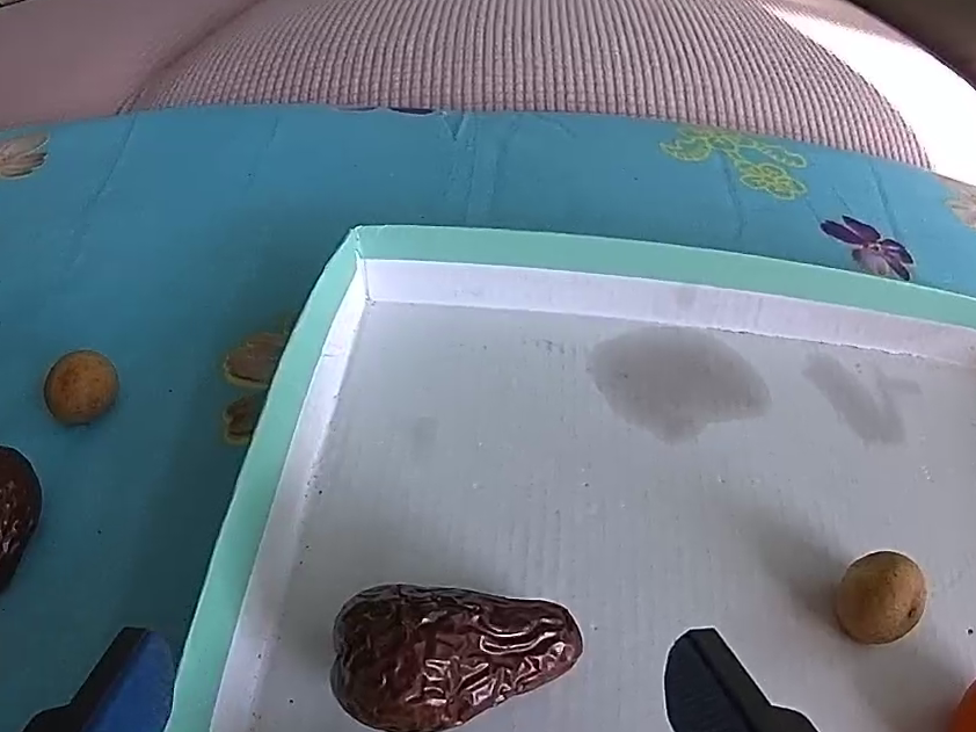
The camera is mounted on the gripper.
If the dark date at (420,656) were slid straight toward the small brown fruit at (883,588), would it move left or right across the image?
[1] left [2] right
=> 2
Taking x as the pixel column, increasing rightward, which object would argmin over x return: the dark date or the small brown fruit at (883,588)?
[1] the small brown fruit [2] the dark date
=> 2
